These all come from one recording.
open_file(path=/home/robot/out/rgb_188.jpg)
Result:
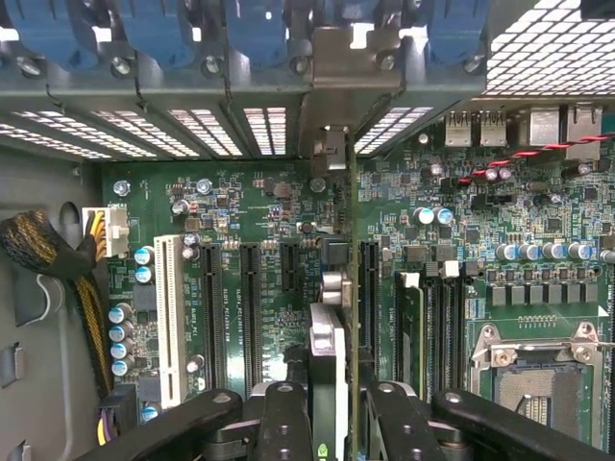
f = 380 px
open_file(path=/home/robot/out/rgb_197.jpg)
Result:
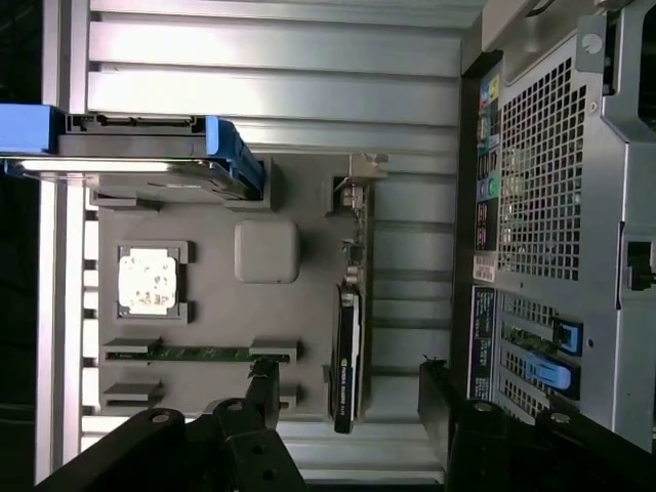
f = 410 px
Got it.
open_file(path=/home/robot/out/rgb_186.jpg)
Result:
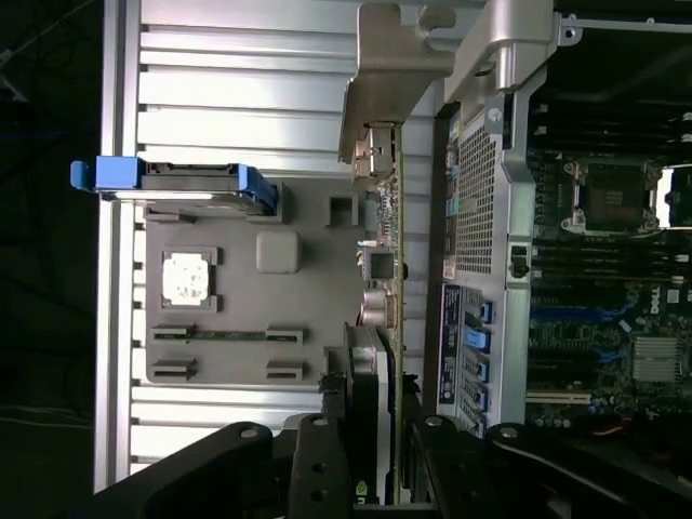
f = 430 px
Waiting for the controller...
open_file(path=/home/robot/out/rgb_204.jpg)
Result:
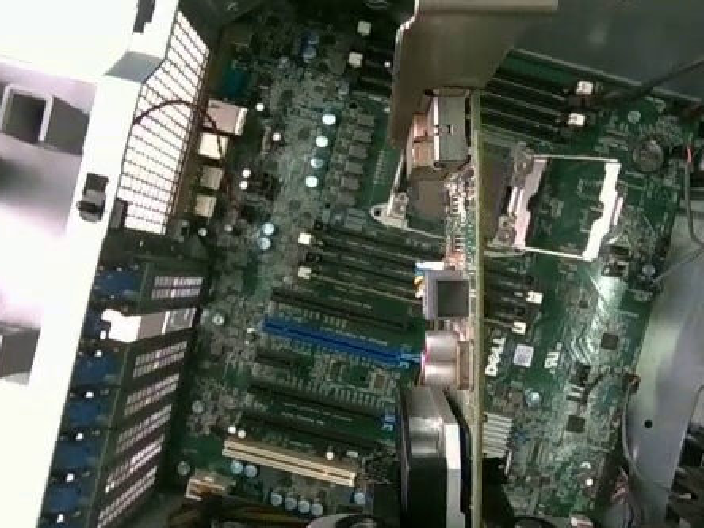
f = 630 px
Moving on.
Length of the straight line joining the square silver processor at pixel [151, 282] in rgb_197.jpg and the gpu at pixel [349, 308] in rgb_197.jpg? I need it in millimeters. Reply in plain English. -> The segment joining the square silver processor at pixel [151, 282] in rgb_197.jpg and the gpu at pixel [349, 308] in rgb_197.jpg has a length of 158 mm.
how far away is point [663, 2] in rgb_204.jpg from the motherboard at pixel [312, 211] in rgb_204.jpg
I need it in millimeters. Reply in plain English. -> Between the motherboard at pixel [312, 211] in rgb_204.jpg and point [663, 2] in rgb_204.jpg, the distance is 228 mm.
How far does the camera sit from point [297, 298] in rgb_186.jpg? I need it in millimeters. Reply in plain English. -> Seen from the camera, point [297, 298] in rgb_186.jpg lies at a depth of 432 mm.
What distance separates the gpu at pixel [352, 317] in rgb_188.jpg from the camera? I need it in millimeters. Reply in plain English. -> From where the picture was taken, the gpu at pixel [352, 317] in rgb_188.jpg is about 133 mm away.
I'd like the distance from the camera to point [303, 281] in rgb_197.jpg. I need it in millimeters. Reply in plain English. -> Measured from the camera, point [303, 281] in rgb_197.jpg is 326 mm away.
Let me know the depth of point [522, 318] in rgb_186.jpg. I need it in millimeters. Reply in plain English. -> The camera's distance to point [522, 318] in rgb_186.jpg comes out to 268 mm.
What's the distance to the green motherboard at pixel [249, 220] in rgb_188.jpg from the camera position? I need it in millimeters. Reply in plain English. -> From the lens, the green motherboard at pixel [249, 220] in rgb_188.jpg is about 197 mm away.
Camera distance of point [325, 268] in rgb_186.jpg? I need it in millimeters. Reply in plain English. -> The camera is separated from point [325, 268] in rgb_186.jpg by 431 mm.
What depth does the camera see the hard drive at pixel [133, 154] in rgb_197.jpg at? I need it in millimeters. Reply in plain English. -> The hard drive at pixel [133, 154] in rgb_197.jpg sits 172 mm from the camera.
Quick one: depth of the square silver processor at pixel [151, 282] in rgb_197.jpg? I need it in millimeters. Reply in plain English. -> The distance from the camera to the square silver processor at pixel [151, 282] in rgb_197.jpg is 306 mm.
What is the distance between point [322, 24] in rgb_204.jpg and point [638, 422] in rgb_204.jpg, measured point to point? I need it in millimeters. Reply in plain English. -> Going straight from point [322, 24] in rgb_204.jpg to point [638, 422] in rgb_204.jpg covers 340 mm.
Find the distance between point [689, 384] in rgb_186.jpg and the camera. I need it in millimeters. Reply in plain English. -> Point [689, 384] in rgb_186.jpg has a depth from the camera of 425 mm.
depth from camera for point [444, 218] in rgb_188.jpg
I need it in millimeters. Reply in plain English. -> Seen from the camera, point [444, 218] in rgb_188.jpg lies at a depth of 197 mm.
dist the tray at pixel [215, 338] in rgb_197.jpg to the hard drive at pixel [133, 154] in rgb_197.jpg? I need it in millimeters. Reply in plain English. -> Between the tray at pixel [215, 338] in rgb_197.jpg and the hard drive at pixel [133, 154] in rgb_197.jpg, the distance is 189 mm.
